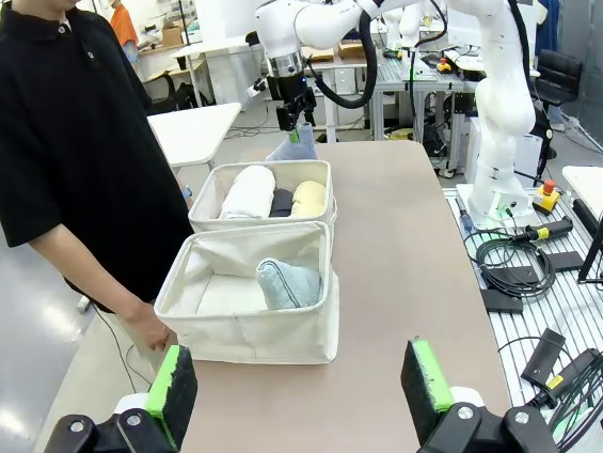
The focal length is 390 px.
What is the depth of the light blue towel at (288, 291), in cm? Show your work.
Real size ≈ 6.2 cm
Opposite edges: (288, 265), (288, 308)
Size in the image = 308 - 265 = 43 px
Distance = focal length · real size / size in the image = 390 · 6.2 / 43 = 56.2 cm
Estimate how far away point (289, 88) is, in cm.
83.6
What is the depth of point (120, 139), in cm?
68.7
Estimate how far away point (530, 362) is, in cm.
68.5
